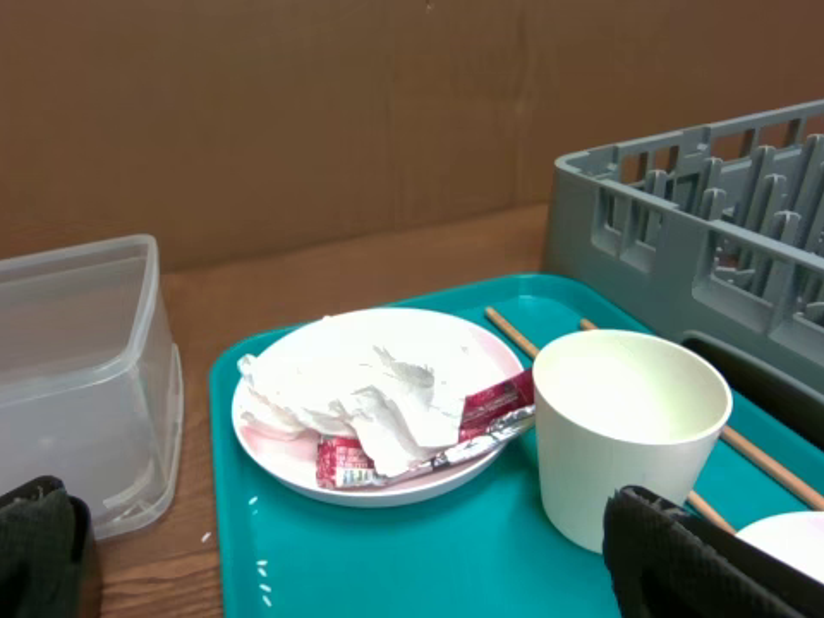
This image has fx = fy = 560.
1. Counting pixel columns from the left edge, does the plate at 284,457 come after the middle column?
no
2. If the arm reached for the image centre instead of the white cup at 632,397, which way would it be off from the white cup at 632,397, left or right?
left
